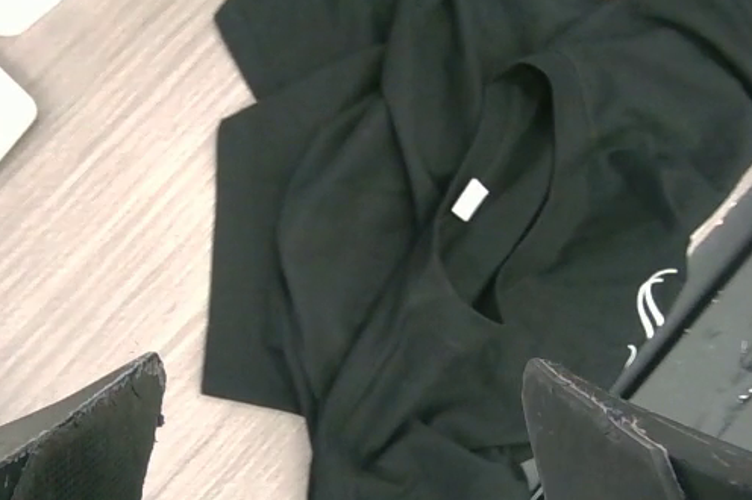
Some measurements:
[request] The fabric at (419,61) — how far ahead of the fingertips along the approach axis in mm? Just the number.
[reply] 311
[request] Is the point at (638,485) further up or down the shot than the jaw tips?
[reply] down
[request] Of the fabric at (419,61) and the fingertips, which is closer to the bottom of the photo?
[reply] the fingertips
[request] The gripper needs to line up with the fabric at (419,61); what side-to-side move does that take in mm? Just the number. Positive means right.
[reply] 46
